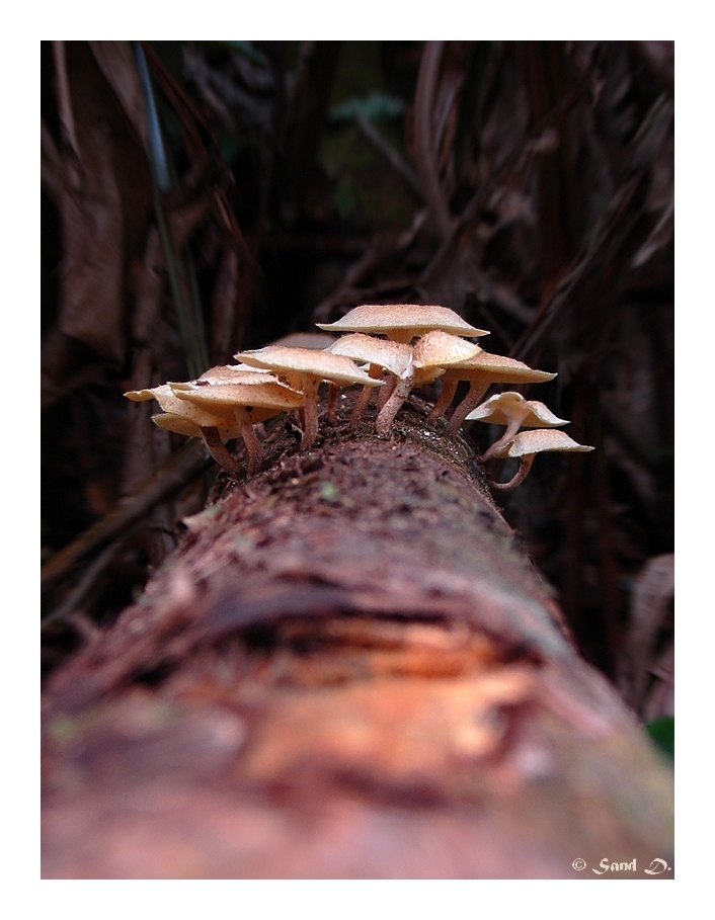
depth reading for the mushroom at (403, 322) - 232 millimeters
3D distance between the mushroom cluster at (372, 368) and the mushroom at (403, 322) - 17 millimeters
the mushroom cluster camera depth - 241 millimeters
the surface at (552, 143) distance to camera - 332 millimeters
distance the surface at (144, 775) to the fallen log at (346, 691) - 33 millimeters
